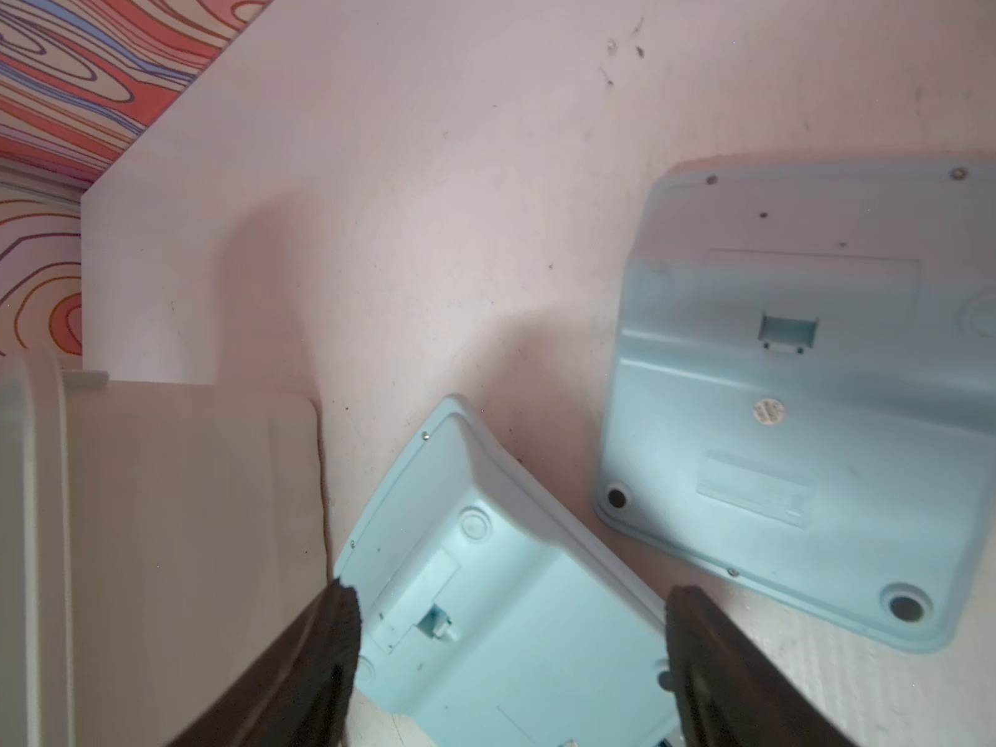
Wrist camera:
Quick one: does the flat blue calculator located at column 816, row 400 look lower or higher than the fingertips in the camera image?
In the camera image, the flat blue calculator located at column 816, row 400 appears higher than the fingertips.
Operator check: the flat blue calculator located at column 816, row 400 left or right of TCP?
Right, as far as I can tell.
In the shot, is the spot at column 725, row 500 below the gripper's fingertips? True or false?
False.
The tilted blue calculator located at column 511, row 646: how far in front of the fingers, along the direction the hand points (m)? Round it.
About 0.04 m along the axis.
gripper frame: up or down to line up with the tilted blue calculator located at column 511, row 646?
Shift down.
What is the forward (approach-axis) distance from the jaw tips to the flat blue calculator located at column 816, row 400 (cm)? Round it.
6 cm more.
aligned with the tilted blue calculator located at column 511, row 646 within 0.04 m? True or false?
False.
